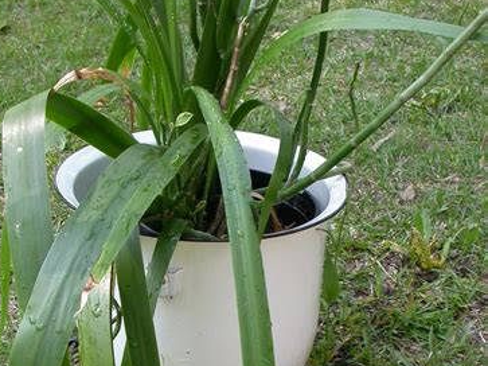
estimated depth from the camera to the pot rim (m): 1.30
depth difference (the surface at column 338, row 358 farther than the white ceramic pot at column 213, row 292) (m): 0.21
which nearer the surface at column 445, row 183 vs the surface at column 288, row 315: surface at column 288, row 315
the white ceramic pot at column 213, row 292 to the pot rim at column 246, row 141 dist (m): 0.21
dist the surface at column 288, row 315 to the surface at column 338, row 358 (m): 0.18
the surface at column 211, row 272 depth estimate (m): 1.15
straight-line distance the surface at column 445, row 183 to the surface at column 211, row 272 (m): 0.62
